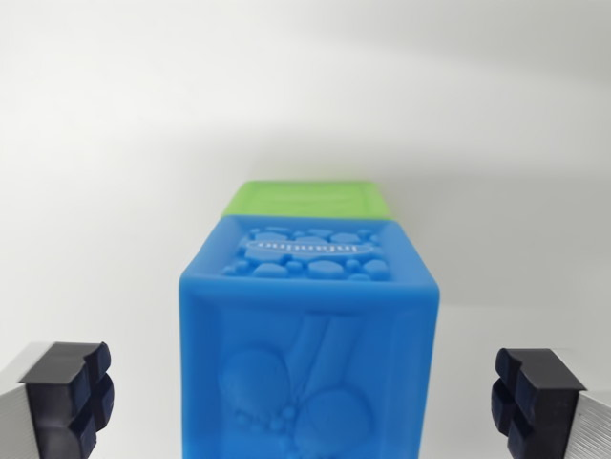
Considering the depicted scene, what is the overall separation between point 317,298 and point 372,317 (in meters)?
0.012

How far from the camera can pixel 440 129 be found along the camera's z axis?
18.9 cm

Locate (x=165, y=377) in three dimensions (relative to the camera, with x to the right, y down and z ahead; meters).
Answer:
(-0.067, 0.067, 0.222)

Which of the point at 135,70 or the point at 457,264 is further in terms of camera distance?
the point at 457,264

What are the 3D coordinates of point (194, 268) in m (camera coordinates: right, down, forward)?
(-0.025, 0.008, 0.103)

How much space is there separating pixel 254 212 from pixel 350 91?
67 mm

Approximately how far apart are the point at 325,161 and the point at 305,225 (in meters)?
0.058

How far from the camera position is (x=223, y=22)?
17.9 centimetres

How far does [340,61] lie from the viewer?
0.599 ft

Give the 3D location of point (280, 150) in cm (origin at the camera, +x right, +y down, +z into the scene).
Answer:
(-1.3, -3.2, 19.2)

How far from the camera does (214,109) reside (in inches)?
7.40

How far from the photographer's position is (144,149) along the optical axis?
19.3 cm

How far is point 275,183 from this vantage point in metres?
0.193

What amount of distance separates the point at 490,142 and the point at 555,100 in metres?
0.028

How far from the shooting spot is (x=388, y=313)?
10.0 cm

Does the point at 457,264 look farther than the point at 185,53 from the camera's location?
Yes

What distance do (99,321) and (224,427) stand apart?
0.129 meters

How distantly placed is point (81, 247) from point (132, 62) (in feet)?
0.259

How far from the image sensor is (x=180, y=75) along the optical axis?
18.4cm

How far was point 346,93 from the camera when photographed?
7.31 inches
